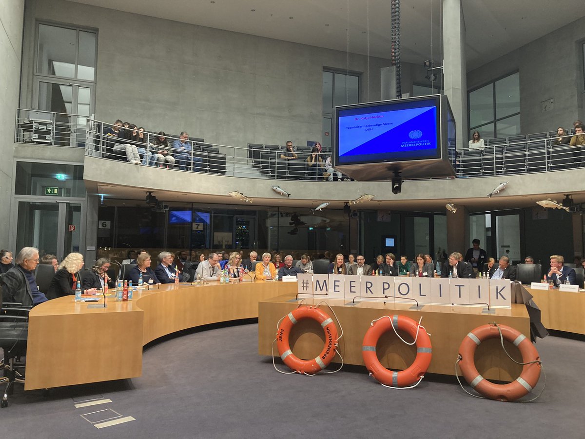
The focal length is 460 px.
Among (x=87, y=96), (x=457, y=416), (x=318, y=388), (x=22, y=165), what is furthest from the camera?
(x=87, y=96)

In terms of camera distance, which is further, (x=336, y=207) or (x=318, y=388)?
(x=336, y=207)

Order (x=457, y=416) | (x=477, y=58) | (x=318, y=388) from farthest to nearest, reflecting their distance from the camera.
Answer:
(x=477, y=58), (x=318, y=388), (x=457, y=416)

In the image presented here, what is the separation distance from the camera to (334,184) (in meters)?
13.6

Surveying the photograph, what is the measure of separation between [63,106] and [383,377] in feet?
46.1

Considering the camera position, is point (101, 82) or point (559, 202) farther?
point (101, 82)

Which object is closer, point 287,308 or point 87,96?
point 287,308

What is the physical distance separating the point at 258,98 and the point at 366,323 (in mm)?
13475

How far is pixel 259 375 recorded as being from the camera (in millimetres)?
5500

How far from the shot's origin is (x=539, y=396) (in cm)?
473

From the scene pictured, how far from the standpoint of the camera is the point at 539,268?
32.1ft

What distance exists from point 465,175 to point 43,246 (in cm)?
1179

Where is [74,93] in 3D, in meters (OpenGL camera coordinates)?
(-7.11, 4.10, -15.02)

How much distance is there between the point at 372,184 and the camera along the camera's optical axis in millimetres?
13617

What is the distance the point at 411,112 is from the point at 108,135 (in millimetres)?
7277

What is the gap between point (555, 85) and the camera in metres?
16.3

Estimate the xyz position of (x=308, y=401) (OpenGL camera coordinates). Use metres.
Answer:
(0.16, -1.80, -4.55)

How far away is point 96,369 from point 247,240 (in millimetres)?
10648

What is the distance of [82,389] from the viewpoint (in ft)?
15.9

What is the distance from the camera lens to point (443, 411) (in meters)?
4.30

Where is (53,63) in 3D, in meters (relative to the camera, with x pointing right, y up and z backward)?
(-7.70, 5.04, -14.84)

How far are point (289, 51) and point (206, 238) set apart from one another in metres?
8.41

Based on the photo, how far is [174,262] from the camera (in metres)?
13.7
